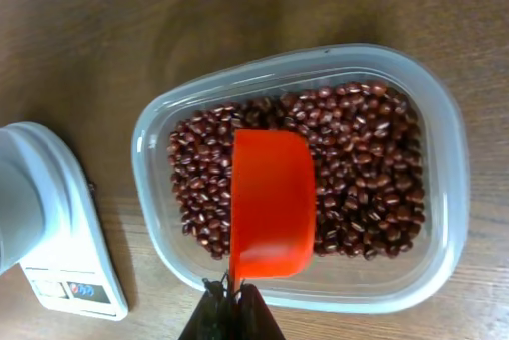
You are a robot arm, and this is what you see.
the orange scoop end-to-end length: 50 mm.
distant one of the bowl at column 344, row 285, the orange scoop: The bowl.
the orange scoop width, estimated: 27 mm.
